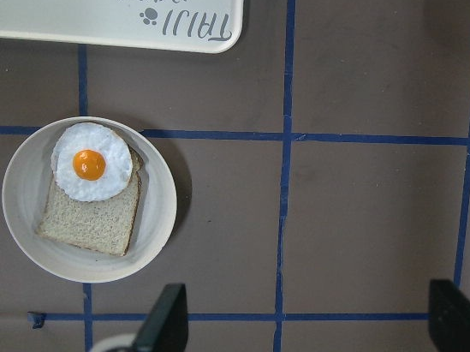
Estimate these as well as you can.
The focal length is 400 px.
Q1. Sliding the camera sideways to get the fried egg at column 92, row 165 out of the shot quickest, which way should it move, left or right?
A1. right

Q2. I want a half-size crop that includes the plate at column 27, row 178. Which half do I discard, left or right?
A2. right

